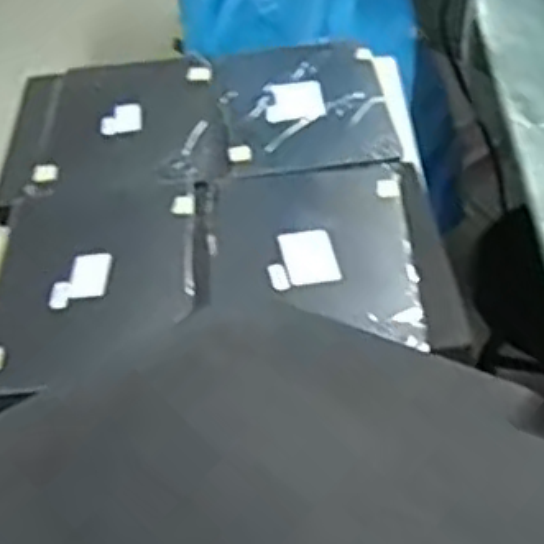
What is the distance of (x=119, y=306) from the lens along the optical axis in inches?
30.52

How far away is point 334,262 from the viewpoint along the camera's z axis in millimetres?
794

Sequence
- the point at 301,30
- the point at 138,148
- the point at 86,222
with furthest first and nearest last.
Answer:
the point at 301,30 > the point at 138,148 > the point at 86,222

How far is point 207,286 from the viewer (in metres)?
0.758

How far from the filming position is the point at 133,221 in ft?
2.808

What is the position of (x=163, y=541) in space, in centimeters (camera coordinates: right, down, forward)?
(-3.8, 9.5, 33.2)

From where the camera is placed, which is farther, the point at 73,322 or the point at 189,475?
the point at 73,322

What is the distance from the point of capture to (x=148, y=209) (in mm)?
872

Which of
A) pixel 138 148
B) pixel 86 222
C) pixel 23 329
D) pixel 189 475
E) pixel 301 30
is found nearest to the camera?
pixel 189 475

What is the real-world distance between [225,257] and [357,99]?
29.2 cm

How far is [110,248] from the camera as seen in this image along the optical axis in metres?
0.835

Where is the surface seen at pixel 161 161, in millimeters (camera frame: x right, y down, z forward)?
(-107, -107, 930)

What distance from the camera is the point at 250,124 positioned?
0.967 m

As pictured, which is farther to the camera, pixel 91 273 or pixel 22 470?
pixel 91 273

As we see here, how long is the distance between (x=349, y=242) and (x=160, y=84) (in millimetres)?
363

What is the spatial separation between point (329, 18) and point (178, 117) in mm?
359

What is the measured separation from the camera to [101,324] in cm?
76.4

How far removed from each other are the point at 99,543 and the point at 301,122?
68.7 cm

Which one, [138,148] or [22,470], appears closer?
[22,470]

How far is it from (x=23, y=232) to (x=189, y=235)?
15.8cm

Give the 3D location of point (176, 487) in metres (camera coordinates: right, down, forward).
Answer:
(-0.036, 0.081, 0.356)

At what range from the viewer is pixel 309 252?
31.53 inches

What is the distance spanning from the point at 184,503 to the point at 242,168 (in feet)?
1.972
